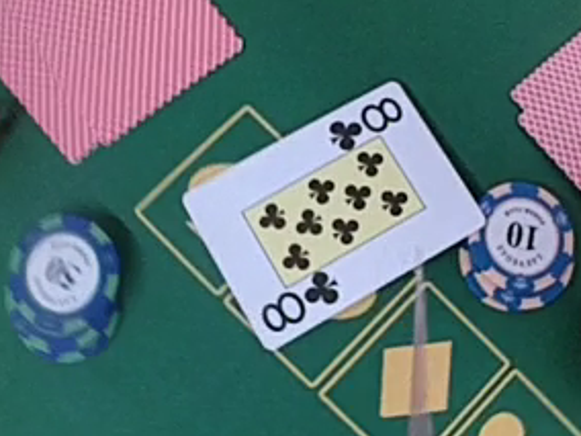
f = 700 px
1. What is the distance between the camera and the spot at (383, 260)?
about 235 mm
2. what depth is the spot at (211, 33) at
about 256 mm
3. I'm checking: the spot at (453, 387) further than 430 mm from the camera? Answer yes or no.
no
